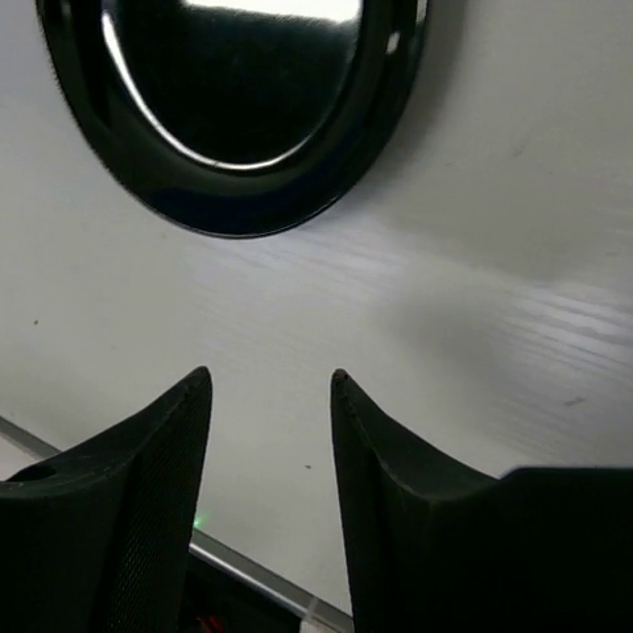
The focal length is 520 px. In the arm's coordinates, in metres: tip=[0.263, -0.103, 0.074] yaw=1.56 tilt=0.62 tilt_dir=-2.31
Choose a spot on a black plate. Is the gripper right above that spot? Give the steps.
Black plate: at (239, 112)
Where the gripper would land: (354, 294)
Gap right in the image ≈ -0.044 m
Gap up in the image ≈ 0.065 m
Image right, in the arm's axes = (cos(yaw), sin(yaw)) = (cos(1.56), sin(1.56)) = (0.011, 1.000)
Image up, in the arm's axes = (-sin(yaw), cos(yaw)) = (-1.000, 0.011)
Move = gap right * image right + gap up * image up = -0.044 * (0.011, 1.000) + 0.065 * (-1.000, 0.011) = (-0.065, -0.043) m
Goal = tip + move = (0.263, -0.103) + (-0.065, -0.043) = (0.198, -0.146) m
Length of the move = sqrt((-0.065)^2 + (-0.043)^2) = 0.078 m
Lined up (within 0.02 m)? 0.078 >= 0.02, so no
